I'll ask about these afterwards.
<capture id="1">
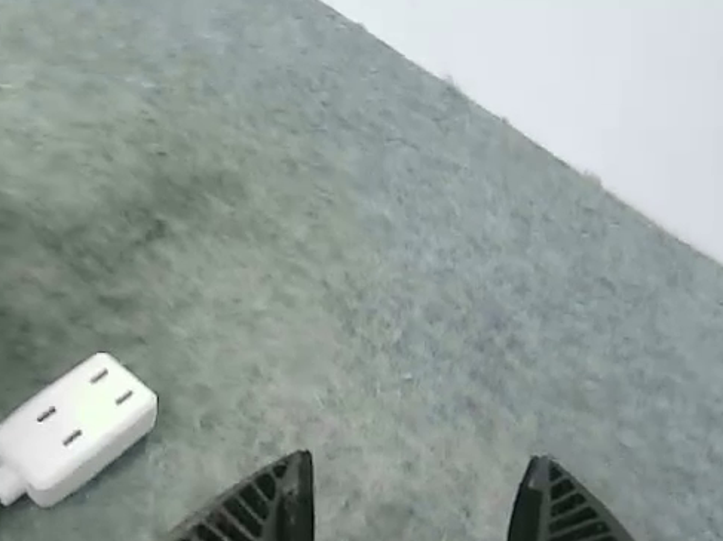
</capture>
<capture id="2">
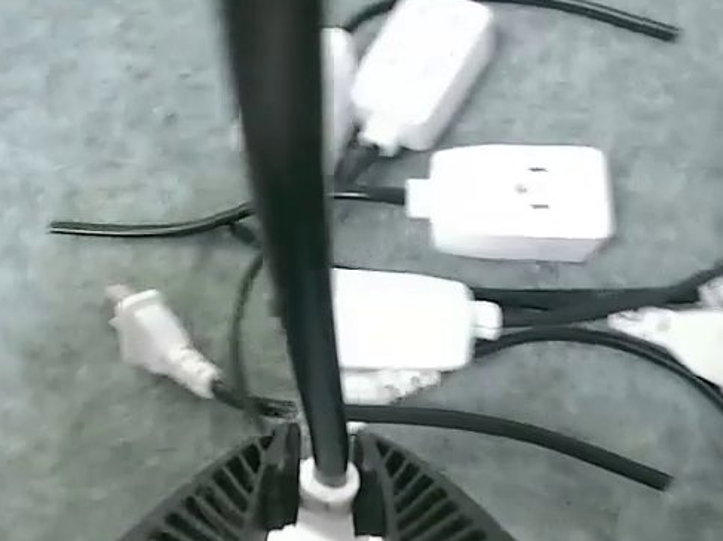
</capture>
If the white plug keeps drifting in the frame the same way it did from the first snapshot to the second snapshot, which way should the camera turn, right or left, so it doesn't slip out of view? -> Right
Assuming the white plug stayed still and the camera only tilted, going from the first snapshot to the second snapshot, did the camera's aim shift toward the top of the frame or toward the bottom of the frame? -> Toward the bottom of the frame
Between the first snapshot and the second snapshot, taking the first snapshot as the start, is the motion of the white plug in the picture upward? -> Yes
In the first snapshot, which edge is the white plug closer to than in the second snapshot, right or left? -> Left
